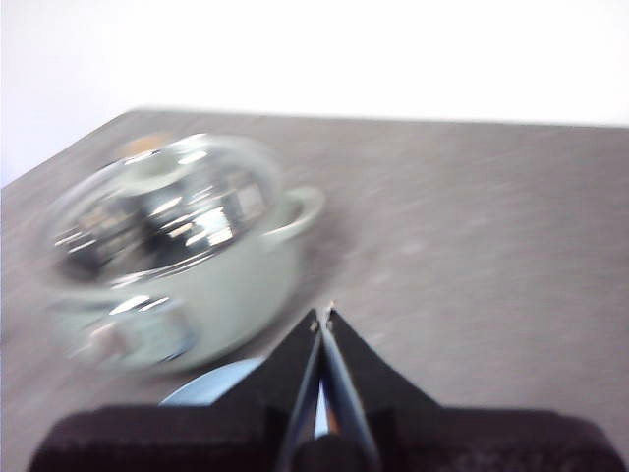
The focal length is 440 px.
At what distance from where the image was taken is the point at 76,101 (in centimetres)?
108.2

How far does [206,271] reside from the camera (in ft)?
1.195

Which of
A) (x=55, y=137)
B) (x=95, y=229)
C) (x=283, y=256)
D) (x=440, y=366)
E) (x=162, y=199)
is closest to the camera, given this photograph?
(x=440, y=366)

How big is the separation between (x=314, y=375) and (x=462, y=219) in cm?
48.0

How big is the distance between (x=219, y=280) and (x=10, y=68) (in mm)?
1083

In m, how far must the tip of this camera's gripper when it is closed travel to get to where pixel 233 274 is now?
0.260

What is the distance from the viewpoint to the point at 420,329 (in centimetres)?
43.5

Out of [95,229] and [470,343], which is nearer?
[470,343]

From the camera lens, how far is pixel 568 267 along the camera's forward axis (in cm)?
46.7

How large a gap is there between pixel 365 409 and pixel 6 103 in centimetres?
138.7

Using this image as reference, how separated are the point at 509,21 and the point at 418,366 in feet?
1.665

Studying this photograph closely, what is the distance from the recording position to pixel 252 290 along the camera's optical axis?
1.323ft

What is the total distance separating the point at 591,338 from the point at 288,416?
0.412m

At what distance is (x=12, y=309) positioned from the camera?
1.793 feet

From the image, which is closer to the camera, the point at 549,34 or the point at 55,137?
the point at 549,34

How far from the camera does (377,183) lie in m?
0.640

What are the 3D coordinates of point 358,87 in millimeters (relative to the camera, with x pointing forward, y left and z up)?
(787, -63, 262)

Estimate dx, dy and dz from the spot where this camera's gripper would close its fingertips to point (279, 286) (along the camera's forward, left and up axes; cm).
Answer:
(30.2, 4.2, -2.5)

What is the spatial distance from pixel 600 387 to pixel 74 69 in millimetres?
1142

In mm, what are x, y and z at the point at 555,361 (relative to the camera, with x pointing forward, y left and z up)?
(388, -203, -110)

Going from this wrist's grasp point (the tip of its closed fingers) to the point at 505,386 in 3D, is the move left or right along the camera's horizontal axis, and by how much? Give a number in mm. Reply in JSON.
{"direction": "right", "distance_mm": 155}

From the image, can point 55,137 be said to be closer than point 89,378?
No

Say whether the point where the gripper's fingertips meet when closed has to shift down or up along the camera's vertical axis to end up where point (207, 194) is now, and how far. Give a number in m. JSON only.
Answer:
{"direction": "up", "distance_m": 0.073}

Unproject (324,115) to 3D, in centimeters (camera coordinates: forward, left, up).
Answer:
(83.9, -0.5, 22.6)

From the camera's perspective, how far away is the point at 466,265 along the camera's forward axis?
0.492 meters

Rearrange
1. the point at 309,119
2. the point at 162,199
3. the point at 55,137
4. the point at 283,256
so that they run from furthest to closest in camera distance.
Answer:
the point at 55,137
the point at 309,119
the point at 162,199
the point at 283,256

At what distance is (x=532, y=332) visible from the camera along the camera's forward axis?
414 millimetres
